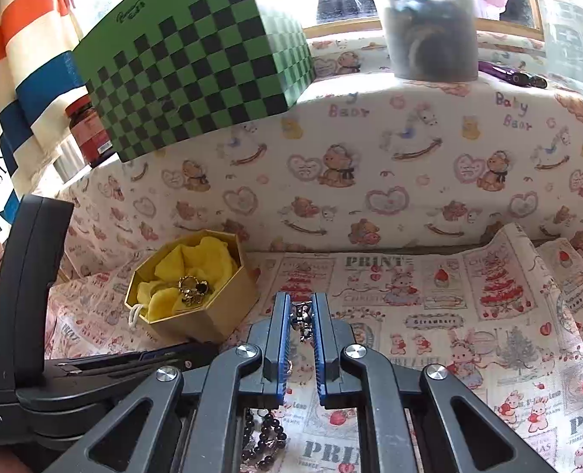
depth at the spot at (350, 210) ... 22.2 centimetres.
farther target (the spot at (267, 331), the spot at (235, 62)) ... The spot at (235, 62).
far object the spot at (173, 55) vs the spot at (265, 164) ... The spot at (265, 164).
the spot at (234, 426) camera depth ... 5.0 centimetres.
